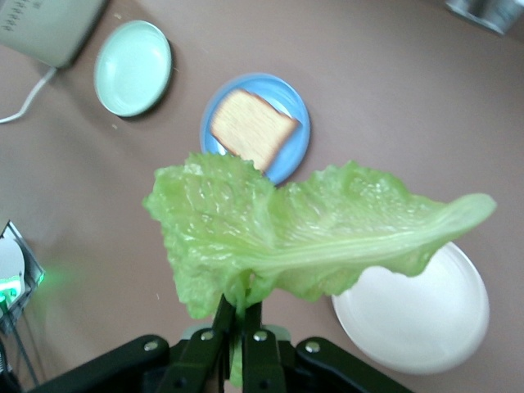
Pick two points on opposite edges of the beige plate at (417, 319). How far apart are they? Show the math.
Actual span: about 19.5 cm
Edges: (350, 338), (487, 294)
Span in the image = sqrt((487 - 350)^2 + (338 - 294)^2) = 144 px
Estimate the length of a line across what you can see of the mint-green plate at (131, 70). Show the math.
Actual span: about 19.7 cm
Edges: (112, 112), (155, 26)
Span in the image = sqrt((155 - 112)^2 + (112 - 26)^2) = 96 px
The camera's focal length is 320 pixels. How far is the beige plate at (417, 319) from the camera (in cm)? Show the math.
Depth = focal length * actual span / span in the image = 320 * 19.5 / 144 = 43.3 cm
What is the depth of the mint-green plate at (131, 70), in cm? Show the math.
Depth = focal length * actual span / span in the image = 320 * 19.7 / 96 = 65.7 cm
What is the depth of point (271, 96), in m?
0.536
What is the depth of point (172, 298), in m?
0.619
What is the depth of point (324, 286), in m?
0.135
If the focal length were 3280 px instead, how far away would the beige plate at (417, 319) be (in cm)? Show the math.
Depth = focal length * actual span / span in the image = 3280 * 19.5 / 144 = 444.2 cm
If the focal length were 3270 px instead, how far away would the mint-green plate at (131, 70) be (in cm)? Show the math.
Depth = focal length * actual span / span in the image = 3270 * 19.7 / 96 = 671.0 cm
